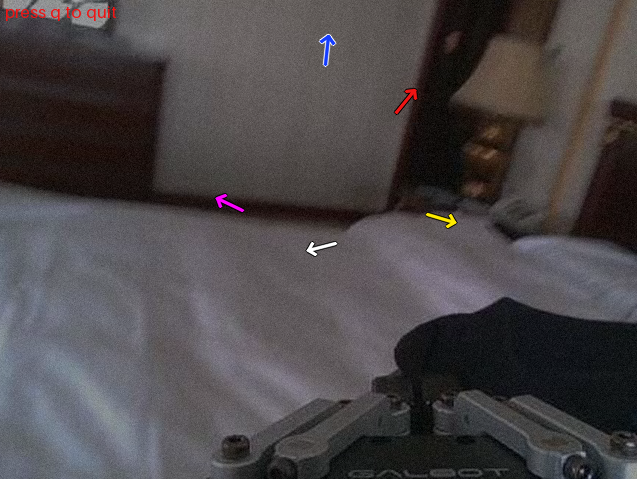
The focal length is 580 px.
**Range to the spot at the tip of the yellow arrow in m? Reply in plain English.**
Depth: 1.93 m.

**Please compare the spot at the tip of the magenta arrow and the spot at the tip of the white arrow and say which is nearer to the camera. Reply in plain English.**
Should be the spot at the tip of the white arrow.

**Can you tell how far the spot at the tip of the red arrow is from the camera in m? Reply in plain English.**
I'd estimate 3.73 m.

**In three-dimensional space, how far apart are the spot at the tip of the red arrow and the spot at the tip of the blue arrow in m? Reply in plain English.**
0.66 m or so.

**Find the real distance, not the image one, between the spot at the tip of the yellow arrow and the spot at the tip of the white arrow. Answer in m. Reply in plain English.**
Straight line: 0.61 m.

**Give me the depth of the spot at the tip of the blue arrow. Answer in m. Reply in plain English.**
3.45 m from the camera.

